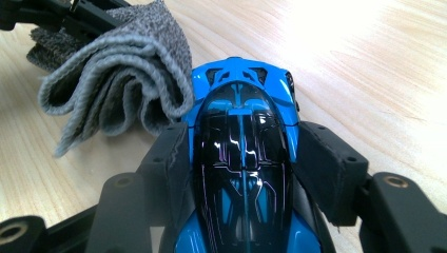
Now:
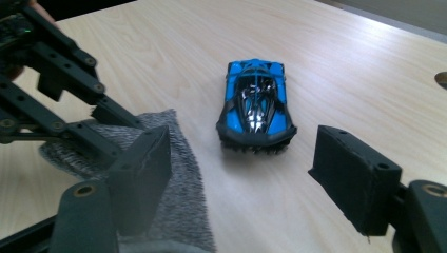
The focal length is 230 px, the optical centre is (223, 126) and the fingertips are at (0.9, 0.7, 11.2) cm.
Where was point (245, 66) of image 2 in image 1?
[216, 79]
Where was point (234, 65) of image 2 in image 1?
[197, 79]
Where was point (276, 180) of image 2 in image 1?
out of view
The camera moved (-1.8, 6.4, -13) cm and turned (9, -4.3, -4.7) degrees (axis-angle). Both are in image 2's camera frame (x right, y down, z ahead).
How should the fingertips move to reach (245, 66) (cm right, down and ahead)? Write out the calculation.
In image 1: (216, 79)
Lens distortion: small
With the camera's turn undone = (216, 79) rotated by (-9, 4.3, 4.7) degrees = (236, 116)
Disparity in y = 116 - 66 = 50 px
Pixels from centre = 116 - 126 = -10 px
Depth = (focal length * move down - pixels from centre * move ahead) / disparity = (230 * 6.4 - (-10) * (-13)) / 50 = (1472 - 130) / 50 = 1342 / 50 = 26.8 cm
Right of the camera = (x - centre x) * depth / focal length = (245 - 223) * 26.8 / 230 = 2.6 cm
Down from the camera = (y - centre y) * depth / focal length = (66 - 126) * 26.8 / 230 = -7.0 cm
Offset = (right, down, depth) - fingertips = (2.6, -7.0, 26.8) - (0.9, 0.7, 11.2) = (1.7, -7.7, 15.6) cm
If I closed now, would that point be between the fingertips? no
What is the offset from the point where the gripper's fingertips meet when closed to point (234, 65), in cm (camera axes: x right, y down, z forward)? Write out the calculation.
In image 1: (197, 79)
Lens distortion: small
With the camera's turn undone = (197, 79) rotated by (-9, 4.3, 4.7) degrees = (217, 115)
Disparity in y = 115 - 65 = 50 px
Pixels from centre = 115 - 126 = -11 px
Depth = (focal length * move down - pixels from centre * move ahead) / disparity = (230 * 6.4 - (-11) * (-13)) / 50 = (1472 - 143) / 50 = 1329 / 50 = 26.6 cm
Right of the camera = (x - centre x) * depth / focal length = (234 - 223) * 26.6 / 230 = 1.3 cm
Down from the camera = (y - centre y) * depth / focal length = (65 - 126) * 26.6 / 230 = -7.1 cm
Offset = (right, down, depth) - fingertips = (1.3, -7.1, 26.6) - (0.9, 0.7, 11.2) = (0.4, -7.8, 15.4) cm
If I closed now, would that point be between the fingertips? no
